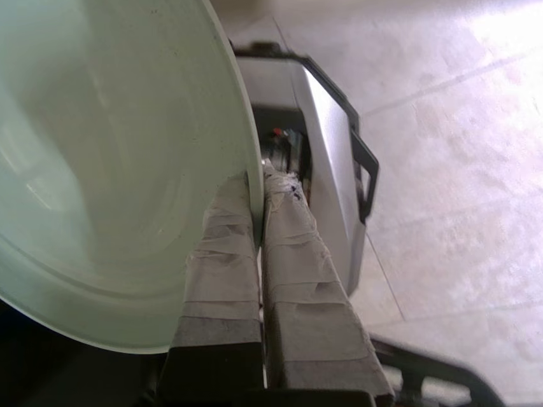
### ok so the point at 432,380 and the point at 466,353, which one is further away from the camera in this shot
The point at 466,353.

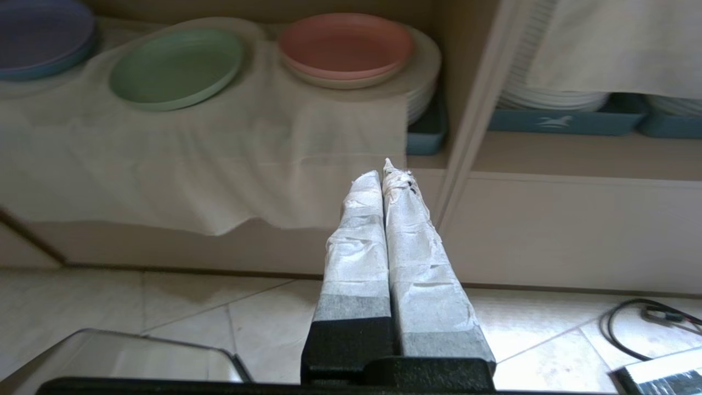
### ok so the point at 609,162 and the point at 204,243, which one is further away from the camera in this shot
The point at 204,243.

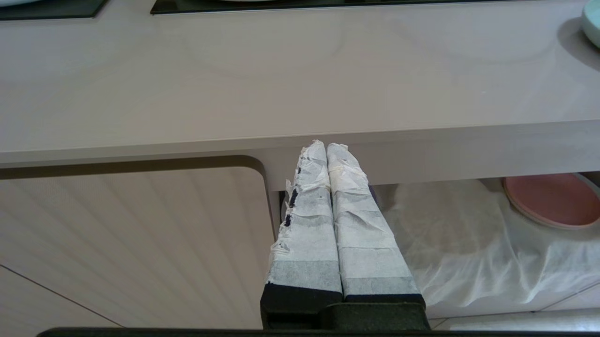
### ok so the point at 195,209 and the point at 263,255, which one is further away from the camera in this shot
The point at 263,255.

